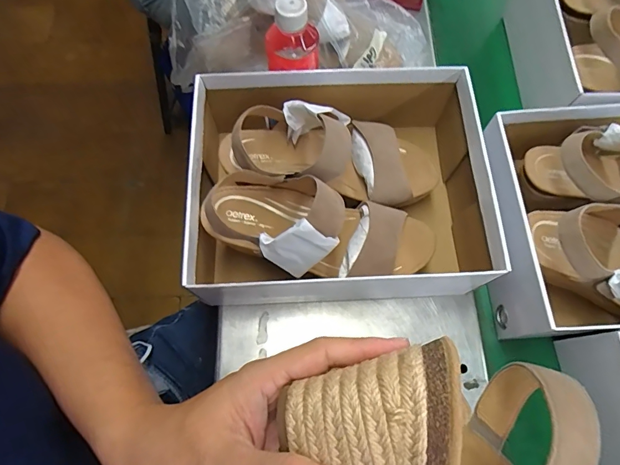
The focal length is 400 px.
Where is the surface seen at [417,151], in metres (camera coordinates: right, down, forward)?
(0.127, -0.096, 0.475)

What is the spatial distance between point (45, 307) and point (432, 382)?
241 mm

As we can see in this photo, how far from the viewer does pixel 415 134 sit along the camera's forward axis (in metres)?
0.53

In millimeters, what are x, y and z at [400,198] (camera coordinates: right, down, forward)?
(102, -38, 456)

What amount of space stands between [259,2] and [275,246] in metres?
0.28

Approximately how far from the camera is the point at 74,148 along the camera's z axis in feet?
5.06

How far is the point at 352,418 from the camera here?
17.1 cm

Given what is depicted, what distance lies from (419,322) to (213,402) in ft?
1.05

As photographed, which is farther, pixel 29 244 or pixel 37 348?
pixel 29 244

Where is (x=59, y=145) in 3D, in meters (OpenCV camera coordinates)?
(-0.959, -0.333, 1.541)

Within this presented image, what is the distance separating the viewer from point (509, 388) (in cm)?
21.1

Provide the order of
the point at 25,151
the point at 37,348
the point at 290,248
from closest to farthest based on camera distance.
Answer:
the point at 37,348
the point at 290,248
the point at 25,151

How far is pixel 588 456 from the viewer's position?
0.15m

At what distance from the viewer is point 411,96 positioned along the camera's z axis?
48.1cm

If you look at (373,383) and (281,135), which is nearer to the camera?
(373,383)

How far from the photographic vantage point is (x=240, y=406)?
0.643ft

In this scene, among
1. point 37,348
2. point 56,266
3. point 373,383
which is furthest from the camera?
point 56,266

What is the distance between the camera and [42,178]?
1.39m

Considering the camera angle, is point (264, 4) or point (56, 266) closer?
point (56, 266)

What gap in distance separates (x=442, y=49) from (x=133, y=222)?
1064mm

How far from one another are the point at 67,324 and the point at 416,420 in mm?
219

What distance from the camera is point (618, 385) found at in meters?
0.39

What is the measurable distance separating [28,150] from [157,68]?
736 mm
